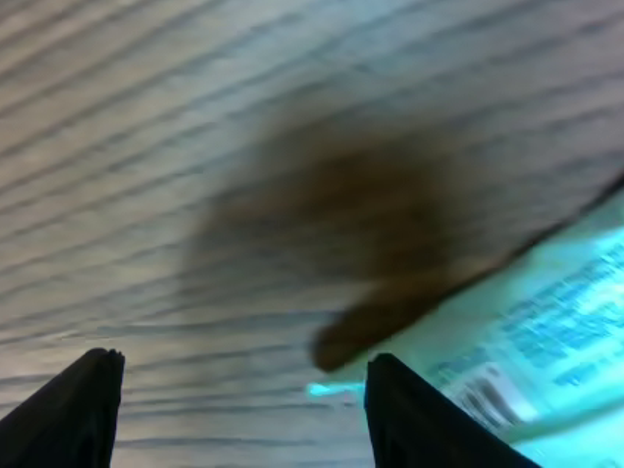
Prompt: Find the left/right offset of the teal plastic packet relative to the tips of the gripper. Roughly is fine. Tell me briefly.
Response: Approximately 73 millimetres to the right.

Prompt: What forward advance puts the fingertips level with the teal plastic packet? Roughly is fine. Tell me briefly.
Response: Roughly 11 millimetres.

